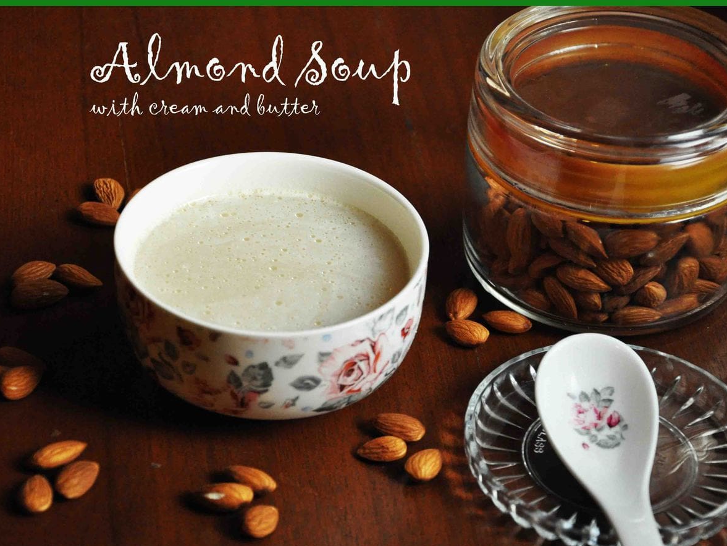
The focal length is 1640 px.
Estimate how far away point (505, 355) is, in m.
0.641
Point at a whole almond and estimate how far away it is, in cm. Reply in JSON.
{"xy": [36, 294], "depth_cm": 64.2}
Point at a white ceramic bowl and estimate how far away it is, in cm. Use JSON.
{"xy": [269, 354], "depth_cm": 55.6}
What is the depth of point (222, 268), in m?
0.598
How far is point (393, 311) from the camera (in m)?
0.570
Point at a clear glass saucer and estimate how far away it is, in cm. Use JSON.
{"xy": [679, 474], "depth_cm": 59.2}
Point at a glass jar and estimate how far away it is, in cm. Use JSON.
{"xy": [614, 164], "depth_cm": 59.9}
